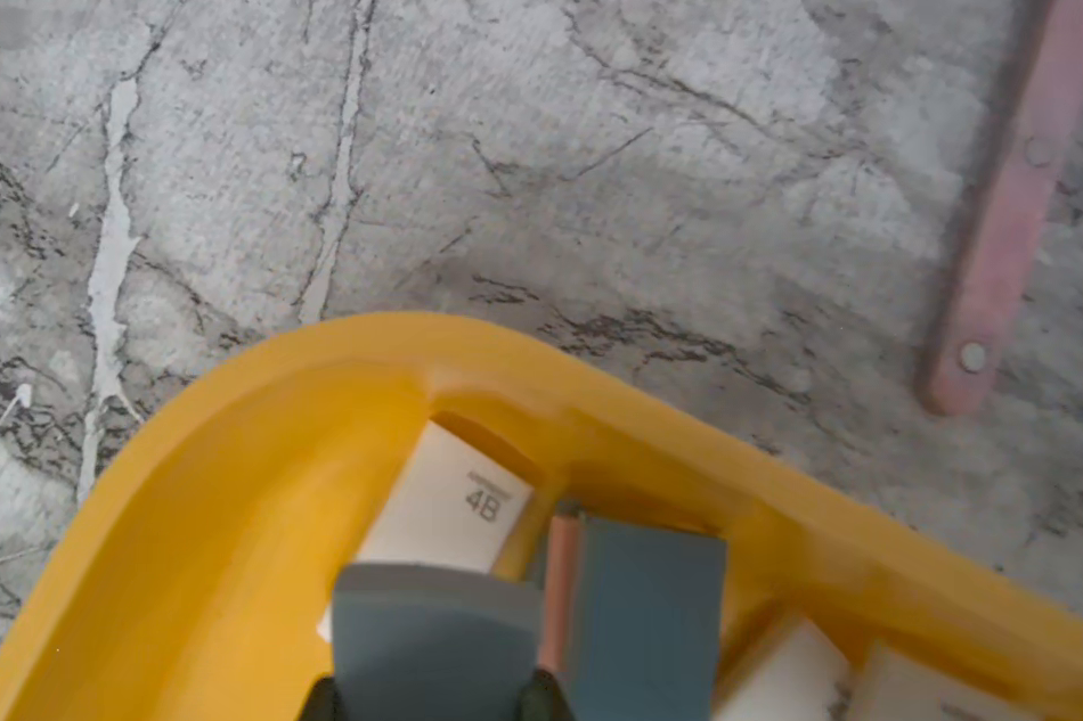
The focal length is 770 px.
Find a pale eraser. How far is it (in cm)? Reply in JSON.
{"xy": [450, 514], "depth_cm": 15.2}
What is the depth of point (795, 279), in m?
0.175
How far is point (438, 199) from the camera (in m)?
0.181
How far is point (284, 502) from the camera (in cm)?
15.7
